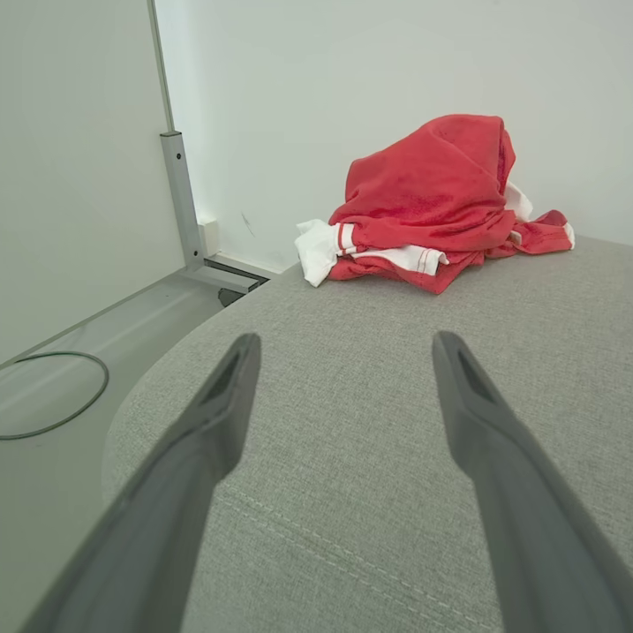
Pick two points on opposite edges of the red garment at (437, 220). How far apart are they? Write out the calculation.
Actual size ≈ 13.4 cm
Edge pixels: (409, 135), (456, 275)
Size in the image = sqrt((456 - 409)^2 + (275 - 135)^2) = 148 px
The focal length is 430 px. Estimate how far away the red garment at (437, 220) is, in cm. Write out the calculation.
Distance = focal length * actual size / size in the image = 430 * 13.4 / 148 = 38.9 cm
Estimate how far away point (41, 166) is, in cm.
66.4
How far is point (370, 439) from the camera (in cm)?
26.1
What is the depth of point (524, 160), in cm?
66.5
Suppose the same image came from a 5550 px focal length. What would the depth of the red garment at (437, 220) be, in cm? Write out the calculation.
Distance = focal length * actual size / size in the image = 5550 * 13.4 / 148 = 502.5 cm
